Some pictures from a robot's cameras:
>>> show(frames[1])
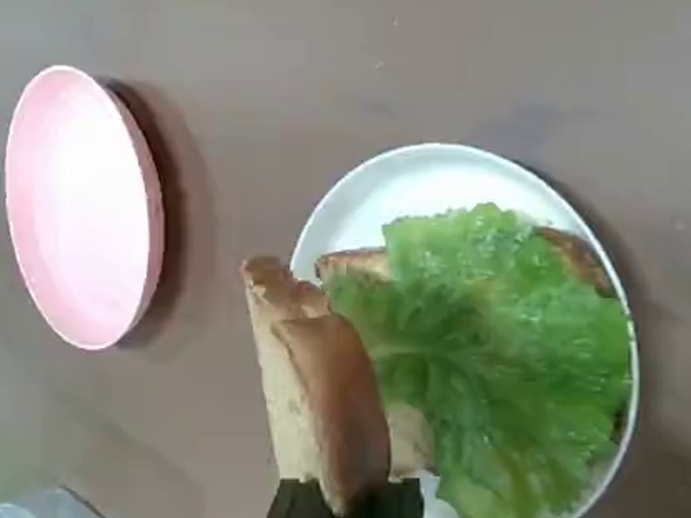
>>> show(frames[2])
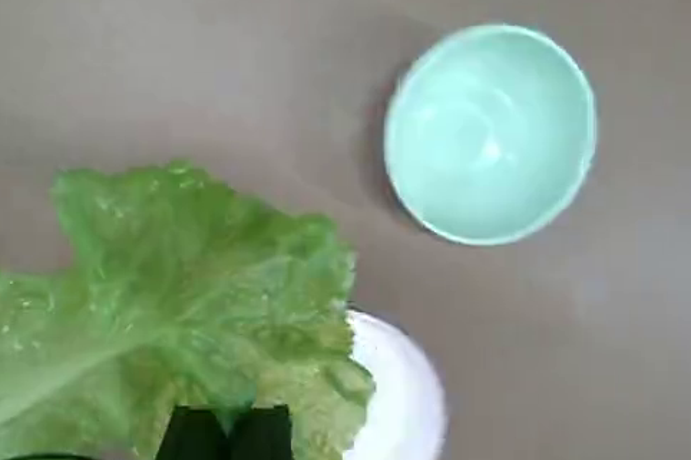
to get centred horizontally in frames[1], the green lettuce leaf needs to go left.
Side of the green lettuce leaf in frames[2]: left.
